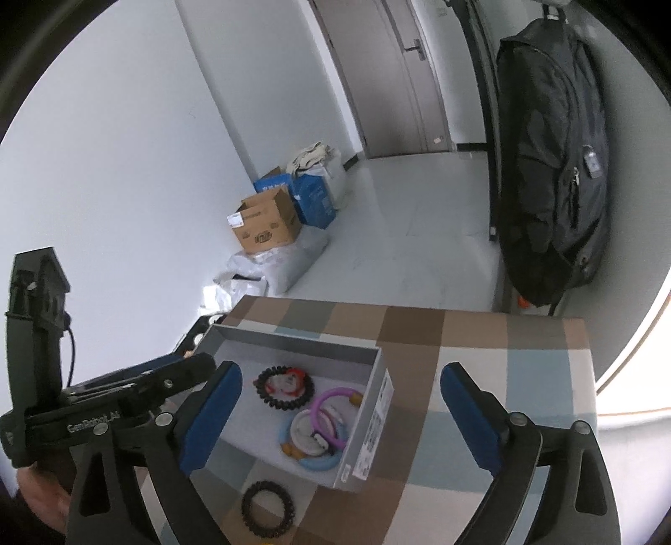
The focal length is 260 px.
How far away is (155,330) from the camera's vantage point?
83.2cm

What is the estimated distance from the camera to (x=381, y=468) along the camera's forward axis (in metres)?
0.154

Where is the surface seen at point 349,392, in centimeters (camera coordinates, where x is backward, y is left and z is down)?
(-19.2, -0.6, 7.9)

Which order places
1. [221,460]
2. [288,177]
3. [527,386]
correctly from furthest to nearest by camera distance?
1. [288,177]
2. [221,460]
3. [527,386]

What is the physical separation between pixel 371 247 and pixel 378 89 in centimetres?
165.6

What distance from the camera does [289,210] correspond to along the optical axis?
3.557 feet

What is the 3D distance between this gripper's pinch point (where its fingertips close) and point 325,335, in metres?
0.144

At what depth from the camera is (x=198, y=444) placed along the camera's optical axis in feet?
0.206

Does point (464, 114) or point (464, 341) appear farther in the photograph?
point (464, 114)

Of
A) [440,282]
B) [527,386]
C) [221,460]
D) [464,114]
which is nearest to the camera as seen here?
[527,386]

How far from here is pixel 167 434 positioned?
5.6cm

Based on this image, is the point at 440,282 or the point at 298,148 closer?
the point at 440,282

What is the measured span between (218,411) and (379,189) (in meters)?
1.698

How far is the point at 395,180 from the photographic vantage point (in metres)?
1.653

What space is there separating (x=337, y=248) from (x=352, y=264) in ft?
0.533

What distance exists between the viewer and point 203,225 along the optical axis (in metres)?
0.988

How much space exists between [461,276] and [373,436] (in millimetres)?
794

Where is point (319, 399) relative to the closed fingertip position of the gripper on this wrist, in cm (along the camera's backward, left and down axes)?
(-5.9, 1.9, 4.7)

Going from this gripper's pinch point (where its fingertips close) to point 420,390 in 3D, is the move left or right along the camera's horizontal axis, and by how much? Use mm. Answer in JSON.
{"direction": "right", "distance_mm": 63}

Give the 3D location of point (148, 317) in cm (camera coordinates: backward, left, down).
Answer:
(-80.1, 75.8, 10.4)

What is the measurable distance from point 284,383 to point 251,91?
5.132 feet

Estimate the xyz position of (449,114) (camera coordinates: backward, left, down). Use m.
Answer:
(-1.643, -0.884, -1.464)

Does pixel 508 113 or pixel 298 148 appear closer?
pixel 508 113

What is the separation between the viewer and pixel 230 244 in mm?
1128

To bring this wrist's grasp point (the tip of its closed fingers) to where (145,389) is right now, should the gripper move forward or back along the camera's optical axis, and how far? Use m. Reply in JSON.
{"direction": "back", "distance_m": 0.040}

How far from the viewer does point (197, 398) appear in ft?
0.250

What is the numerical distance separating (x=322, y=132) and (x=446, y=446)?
207.2cm
